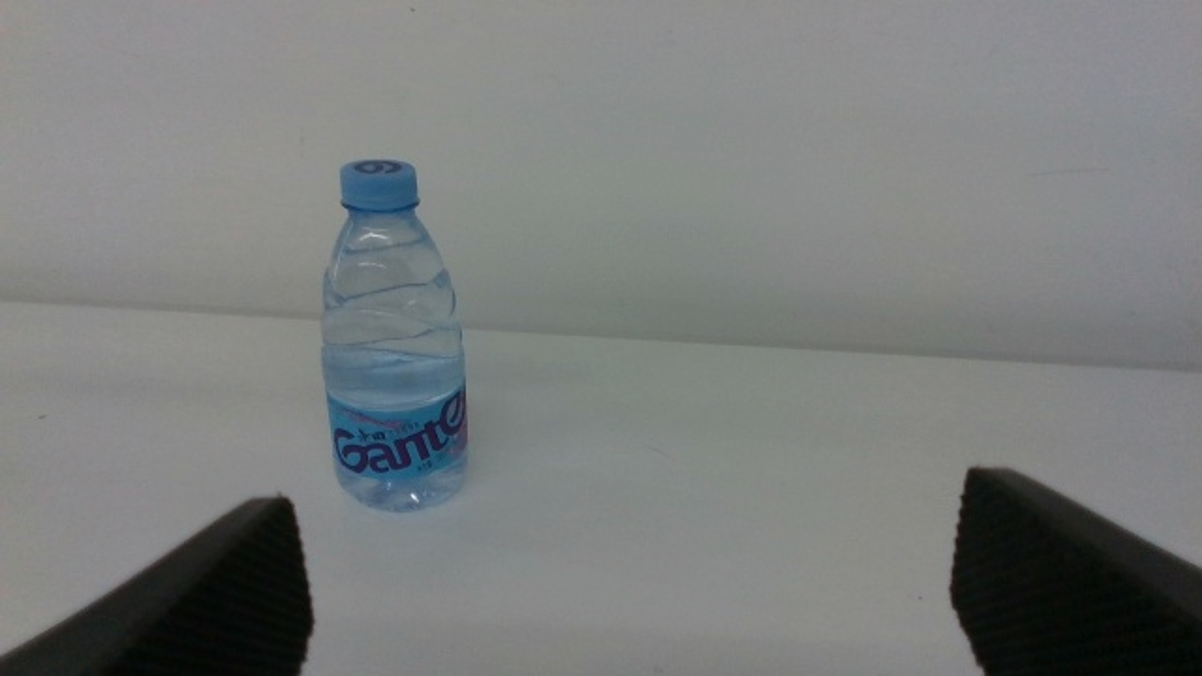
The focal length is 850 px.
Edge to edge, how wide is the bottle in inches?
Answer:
About 2.5 inches.
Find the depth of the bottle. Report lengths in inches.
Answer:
About 15.3 inches.
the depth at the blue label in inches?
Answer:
Depth: 16.1 inches.
